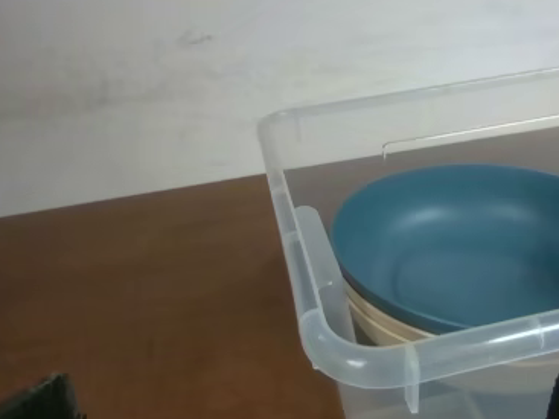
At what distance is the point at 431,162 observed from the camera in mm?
412

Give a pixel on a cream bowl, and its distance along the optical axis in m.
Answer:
[395, 329], 0.258 m

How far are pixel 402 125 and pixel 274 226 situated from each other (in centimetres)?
17.5

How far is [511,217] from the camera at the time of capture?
375mm

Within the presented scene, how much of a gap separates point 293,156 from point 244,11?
234 mm

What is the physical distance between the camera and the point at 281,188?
26.9 cm

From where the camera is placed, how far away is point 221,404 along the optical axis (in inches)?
12.35

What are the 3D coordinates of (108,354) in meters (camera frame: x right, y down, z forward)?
(-0.124, 0.106, 0.370)

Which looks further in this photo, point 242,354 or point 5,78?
point 5,78

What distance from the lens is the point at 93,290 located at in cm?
45.1

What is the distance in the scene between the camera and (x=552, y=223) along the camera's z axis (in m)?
0.356

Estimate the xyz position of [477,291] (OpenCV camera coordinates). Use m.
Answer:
(0.134, 0.056, 0.323)

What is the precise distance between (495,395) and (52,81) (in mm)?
547

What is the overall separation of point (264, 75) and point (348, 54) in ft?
0.328

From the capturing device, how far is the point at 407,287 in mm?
339

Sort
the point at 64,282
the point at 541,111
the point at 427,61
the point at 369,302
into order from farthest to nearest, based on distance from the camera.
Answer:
the point at 427,61 > the point at 64,282 > the point at 541,111 > the point at 369,302

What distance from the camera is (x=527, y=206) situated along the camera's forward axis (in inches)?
14.64

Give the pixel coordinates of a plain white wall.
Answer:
[137, 54]

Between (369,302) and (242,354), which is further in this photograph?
(242,354)
